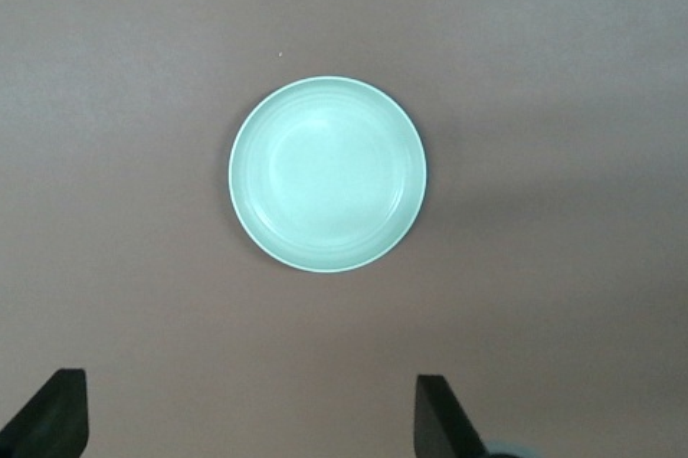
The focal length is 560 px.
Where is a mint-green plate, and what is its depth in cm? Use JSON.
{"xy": [328, 160], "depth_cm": 52.9}
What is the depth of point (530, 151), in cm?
51.8
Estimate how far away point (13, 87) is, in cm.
52.7
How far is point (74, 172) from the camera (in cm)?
53.9
